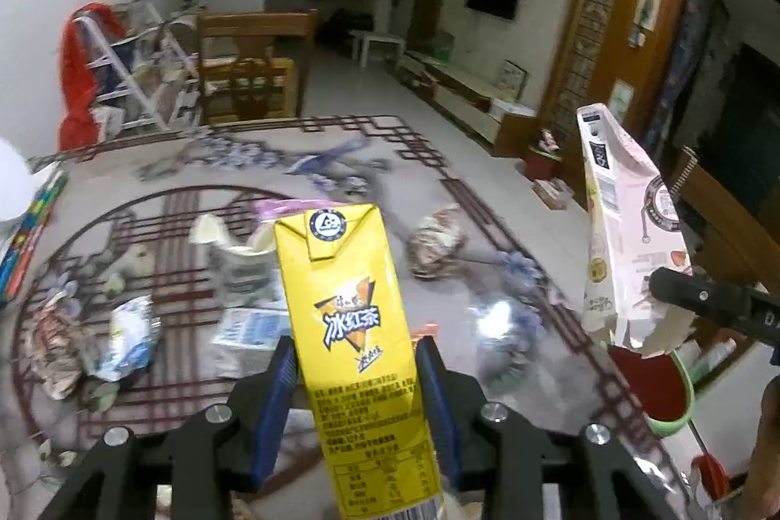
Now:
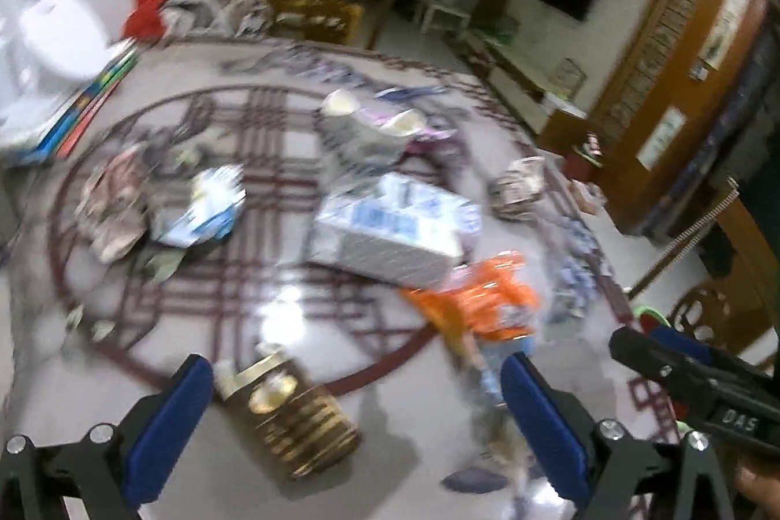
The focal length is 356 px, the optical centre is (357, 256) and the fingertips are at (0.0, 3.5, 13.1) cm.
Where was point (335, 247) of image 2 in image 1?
[235, 365]
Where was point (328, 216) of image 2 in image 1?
[222, 339]
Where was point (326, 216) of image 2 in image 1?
[221, 338]
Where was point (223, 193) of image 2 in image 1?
[139, 324]
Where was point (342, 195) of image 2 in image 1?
[238, 308]
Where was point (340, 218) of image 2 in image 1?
[231, 340]
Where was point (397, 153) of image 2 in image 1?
[268, 266]
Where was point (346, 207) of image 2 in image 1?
[240, 323]
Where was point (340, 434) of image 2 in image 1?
out of view
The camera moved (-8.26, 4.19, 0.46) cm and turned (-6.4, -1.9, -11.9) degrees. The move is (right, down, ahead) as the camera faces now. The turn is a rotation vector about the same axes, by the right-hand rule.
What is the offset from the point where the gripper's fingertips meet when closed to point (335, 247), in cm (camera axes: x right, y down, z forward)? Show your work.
In image 1: (235, 365)
Lens distortion: too large to triangulate
Estimated depth ≈ 26.3 cm
Right of the camera = (x − centre x) × depth ÷ focal length = (335 − 357) × 26.3 ÷ 356 = -1.6 cm
Down from the camera = (y − centre y) × depth ÷ focal length = (247 − 256) × 26.3 ÷ 356 = -0.7 cm
Offset = (right, down, depth) − fingertips = (-1.6, -0.7, 26.3) − (0.0, 3.5, 13.1) = (-1.6, -4.2, 13.2) cm
Would closing now pinch that exact spot? no
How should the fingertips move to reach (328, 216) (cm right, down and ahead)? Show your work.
In image 1: (222, 339)
Lens distortion: too large to triangulate
Estimated depth ≈ 26.0 cm
Right of the camera = (x − centre x) × depth ÷ focal length = (328 − 357) × 26.0 ÷ 356 = -2.1 cm
Down from the camera = (y − centre y) × depth ÷ focal length = (216 − 256) × 26.0 ÷ 356 = -2.9 cm
Offset = (right, down, depth) − fingertips = (-2.1, -2.9, 26.0) − (0.0, 3.5, 13.1) = (-2.1, -6.4, 12.9) cm
Would closing now pinch that exact spot? no
